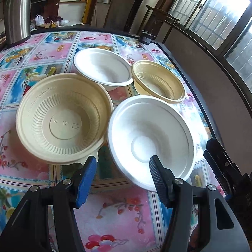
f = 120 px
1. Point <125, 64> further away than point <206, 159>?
Yes
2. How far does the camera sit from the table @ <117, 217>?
Roughly 0.140m
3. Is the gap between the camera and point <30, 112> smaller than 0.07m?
No
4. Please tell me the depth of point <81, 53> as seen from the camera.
Roughly 0.203m
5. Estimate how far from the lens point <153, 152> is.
Roughly 0.209m
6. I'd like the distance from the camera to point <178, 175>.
Roughly 0.158m
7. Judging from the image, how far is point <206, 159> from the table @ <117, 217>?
Roughly 0.186m
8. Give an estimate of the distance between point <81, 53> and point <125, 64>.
Roughly 0.104m
